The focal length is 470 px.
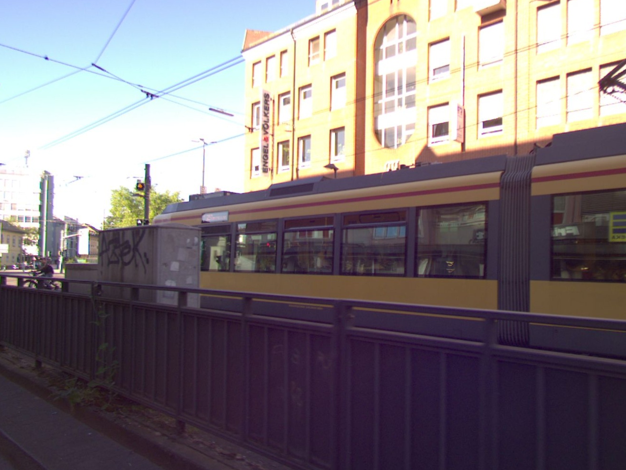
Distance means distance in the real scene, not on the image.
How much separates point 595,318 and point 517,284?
1.17m

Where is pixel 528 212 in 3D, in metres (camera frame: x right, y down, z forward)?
(3.35, -0.33, 7.23)

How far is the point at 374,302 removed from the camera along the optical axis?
8.96 m

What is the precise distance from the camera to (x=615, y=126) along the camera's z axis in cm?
672

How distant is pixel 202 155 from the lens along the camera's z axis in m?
51.2

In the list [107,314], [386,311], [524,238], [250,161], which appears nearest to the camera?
[524,238]

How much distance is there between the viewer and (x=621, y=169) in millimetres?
6298

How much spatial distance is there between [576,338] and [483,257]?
6.32 feet

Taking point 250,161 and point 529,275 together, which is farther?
point 250,161

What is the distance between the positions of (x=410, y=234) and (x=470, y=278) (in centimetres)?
138

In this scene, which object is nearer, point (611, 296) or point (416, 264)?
point (611, 296)

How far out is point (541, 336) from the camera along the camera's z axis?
6789mm

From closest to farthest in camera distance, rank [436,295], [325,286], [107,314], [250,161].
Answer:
[436,295]
[325,286]
[107,314]
[250,161]

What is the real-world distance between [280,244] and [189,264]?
283 inches

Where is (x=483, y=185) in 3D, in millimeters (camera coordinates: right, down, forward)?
(2803, -777, 7656)

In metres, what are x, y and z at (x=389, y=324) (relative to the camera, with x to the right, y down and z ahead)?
(1.43, 1.60, 8.70)

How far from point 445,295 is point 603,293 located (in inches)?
94.6

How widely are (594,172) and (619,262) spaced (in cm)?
128

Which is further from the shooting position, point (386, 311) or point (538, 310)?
point (386, 311)

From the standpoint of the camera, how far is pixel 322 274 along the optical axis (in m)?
9.87

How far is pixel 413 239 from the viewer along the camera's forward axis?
8492mm

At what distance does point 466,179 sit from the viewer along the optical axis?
25.9 feet

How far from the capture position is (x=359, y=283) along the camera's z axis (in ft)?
30.3
